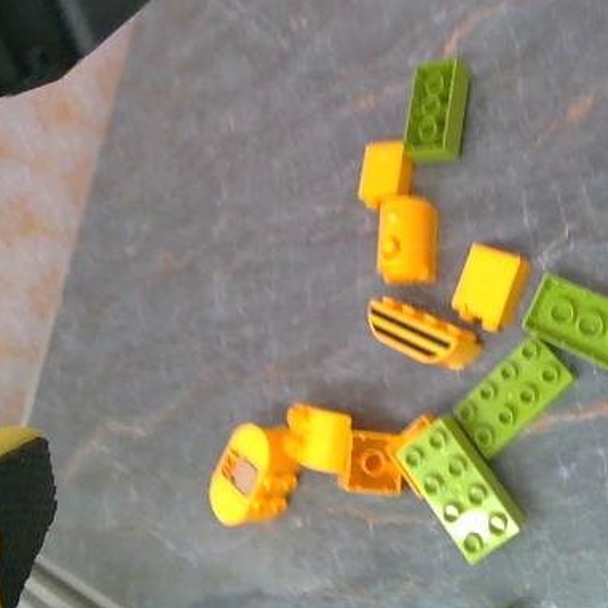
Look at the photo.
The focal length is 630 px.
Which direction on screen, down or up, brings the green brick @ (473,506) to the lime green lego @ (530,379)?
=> up
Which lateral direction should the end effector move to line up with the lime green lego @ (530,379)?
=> right
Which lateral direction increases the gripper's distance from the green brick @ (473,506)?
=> left
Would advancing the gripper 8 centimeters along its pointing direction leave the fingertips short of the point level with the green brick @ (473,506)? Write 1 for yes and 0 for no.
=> 1
